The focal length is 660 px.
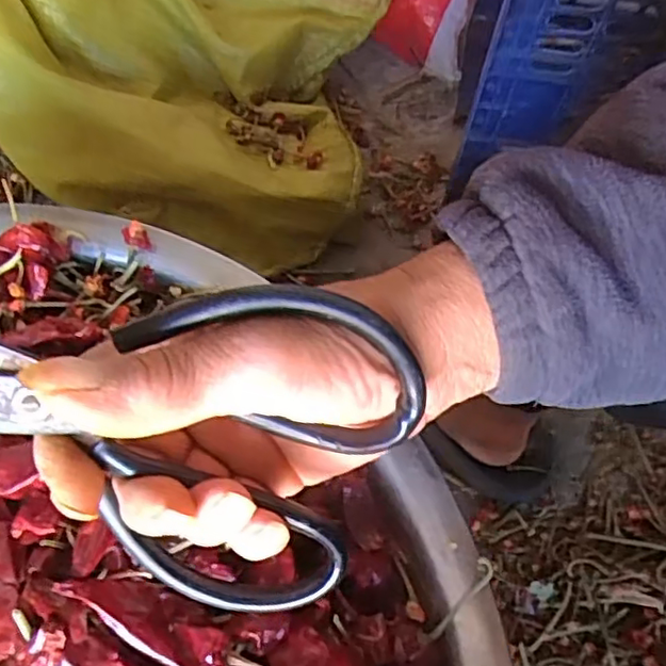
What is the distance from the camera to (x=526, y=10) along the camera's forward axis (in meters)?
0.516

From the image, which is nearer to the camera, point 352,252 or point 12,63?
point 12,63

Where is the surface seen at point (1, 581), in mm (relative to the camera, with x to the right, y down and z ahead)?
(-163, 122, 312)

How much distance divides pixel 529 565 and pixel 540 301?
0.554 metres

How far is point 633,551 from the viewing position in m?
0.685

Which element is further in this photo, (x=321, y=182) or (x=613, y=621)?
(x=321, y=182)

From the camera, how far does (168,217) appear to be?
0.727 meters

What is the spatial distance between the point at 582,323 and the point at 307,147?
608 millimetres

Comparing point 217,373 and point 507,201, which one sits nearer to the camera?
point 217,373

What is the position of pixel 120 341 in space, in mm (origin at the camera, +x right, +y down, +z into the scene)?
(-64, 3, 194)

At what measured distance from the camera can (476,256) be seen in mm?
218

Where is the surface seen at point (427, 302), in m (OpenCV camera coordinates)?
(0.030, -0.010, 0.218)

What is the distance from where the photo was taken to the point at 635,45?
0.536 meters

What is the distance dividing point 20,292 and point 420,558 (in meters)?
0.297

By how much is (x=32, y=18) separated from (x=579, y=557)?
808 mm

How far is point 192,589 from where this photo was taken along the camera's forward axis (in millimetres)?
239

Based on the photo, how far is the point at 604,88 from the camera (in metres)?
0.580

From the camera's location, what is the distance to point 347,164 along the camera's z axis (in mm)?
757

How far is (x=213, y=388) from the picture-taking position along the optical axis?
0.183 m

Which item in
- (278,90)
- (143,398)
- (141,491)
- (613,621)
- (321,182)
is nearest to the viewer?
(143,398)

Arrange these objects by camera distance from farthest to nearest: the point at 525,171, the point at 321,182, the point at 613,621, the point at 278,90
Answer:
the point at 278,90 > the point at 321,182 > the point at 613,621 > the point at 525,171

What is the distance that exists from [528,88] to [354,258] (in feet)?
0.940

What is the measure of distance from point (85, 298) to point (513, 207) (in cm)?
31.3
